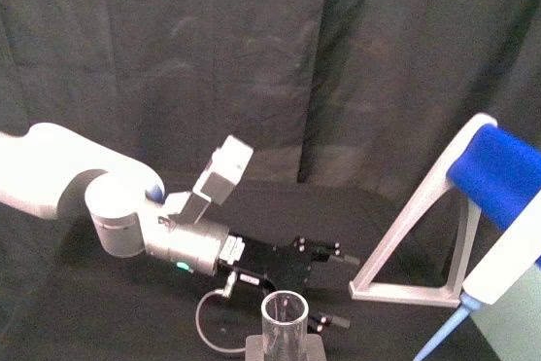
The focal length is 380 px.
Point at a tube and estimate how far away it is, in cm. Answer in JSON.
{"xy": [285, 308], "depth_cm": 14.2}
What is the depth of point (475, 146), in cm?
41.6
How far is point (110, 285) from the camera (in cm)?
50.9
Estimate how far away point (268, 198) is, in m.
0.77
